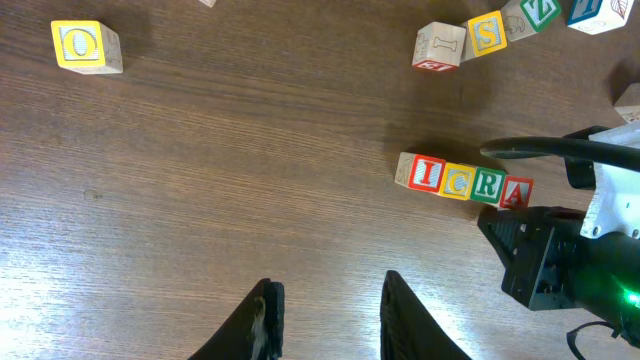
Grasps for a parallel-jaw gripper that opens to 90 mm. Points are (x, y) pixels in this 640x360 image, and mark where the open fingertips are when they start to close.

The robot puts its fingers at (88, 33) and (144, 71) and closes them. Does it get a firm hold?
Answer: No

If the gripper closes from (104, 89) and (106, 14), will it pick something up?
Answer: Yes

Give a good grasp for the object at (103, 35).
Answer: [[92, 9], [101, 93]]

